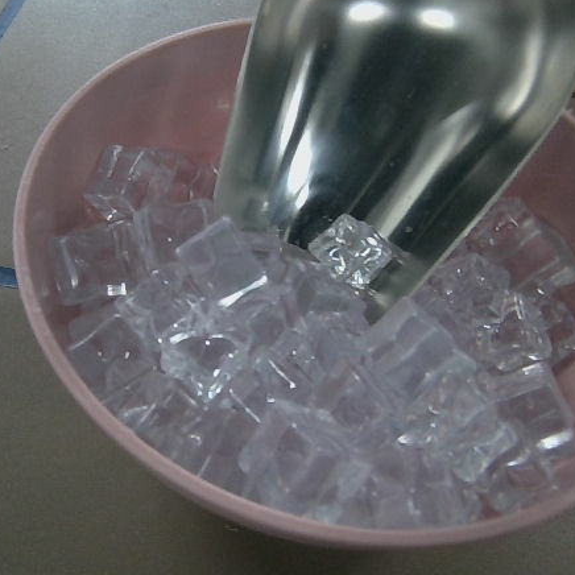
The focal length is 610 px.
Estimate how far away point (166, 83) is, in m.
0.243
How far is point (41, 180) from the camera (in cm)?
19.3
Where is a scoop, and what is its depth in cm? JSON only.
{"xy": [409, 70], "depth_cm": 19.0}
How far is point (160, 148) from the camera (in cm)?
24.6
